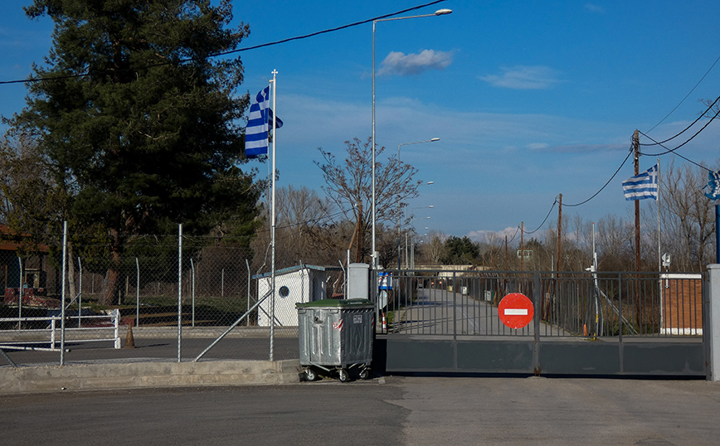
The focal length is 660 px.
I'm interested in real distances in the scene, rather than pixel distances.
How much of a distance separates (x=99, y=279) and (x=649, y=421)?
46071mm

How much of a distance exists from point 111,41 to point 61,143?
5.82m

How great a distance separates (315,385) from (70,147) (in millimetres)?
22323

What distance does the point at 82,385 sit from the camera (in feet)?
38.5

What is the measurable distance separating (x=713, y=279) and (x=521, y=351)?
3916 mm

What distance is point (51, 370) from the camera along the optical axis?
1175cm

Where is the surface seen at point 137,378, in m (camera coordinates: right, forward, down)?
(-4.02, 12.01, 2.81)

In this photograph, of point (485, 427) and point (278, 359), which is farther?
point (278, 359)

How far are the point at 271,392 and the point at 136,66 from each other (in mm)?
23698

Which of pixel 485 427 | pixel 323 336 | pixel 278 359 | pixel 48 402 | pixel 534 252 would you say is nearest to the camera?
pixel 485 427

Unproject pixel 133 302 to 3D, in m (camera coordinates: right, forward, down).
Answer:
(-13.19, 38.62, 4.60)

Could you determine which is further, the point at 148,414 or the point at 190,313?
the point at 190,313

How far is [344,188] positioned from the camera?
34.8 m

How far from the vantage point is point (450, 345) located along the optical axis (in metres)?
12.9

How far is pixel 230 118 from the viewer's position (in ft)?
108

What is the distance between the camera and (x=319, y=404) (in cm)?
1027

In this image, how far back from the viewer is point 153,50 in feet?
102

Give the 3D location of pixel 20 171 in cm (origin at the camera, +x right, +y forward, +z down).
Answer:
(-1709, 3344, -261)

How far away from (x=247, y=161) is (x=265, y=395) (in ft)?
81.5

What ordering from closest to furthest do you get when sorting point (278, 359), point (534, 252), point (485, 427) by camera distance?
point (485, 427)
point (278, 359)
point (534, 252)

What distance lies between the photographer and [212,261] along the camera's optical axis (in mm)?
41188

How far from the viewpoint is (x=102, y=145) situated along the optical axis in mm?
29656

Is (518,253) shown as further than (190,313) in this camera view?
Yes
